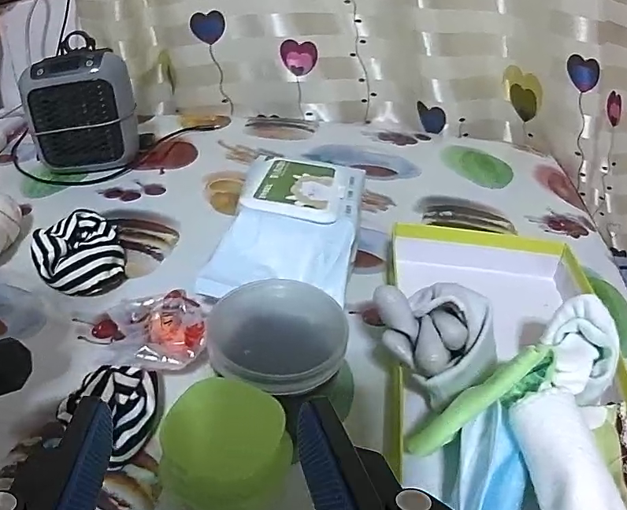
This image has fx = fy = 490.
Which is the closer of the two, point 85,336 or point 193,120? Format: JSON

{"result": "point 85,336"}

Tell me the distance from the viewpoint to point 439,254. Report lengths in cm. Format: JSON

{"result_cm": 37.1}

Quick one: depth of point 397,403? Report lengths in cm. Format: JSON

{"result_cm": 24.0}

If I'm looking through this camera, how far away is point 243,311? Report lengths in cm. Format: JSON

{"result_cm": 24.0}

Estimate how far point 243,311 lies from point 85,336 in the physical scene. Report lengths in cm. Format: JSON

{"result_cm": 12.9}

